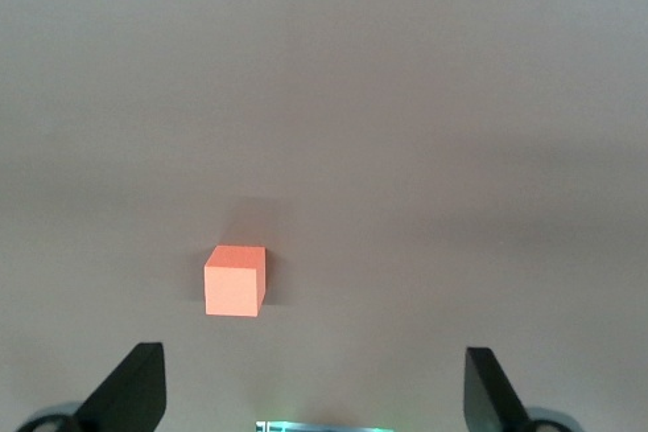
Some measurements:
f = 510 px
Please tell me the depth of the orange block at <232, 280> as seen from the camera. Roughly is fine. Tell me briefly. -> 587 mm from the camera.
In order to align with the orange block at <232, 280>, should the arm translate left or right? Tell me briefly. -> Left for the orange block at <232, 280>.
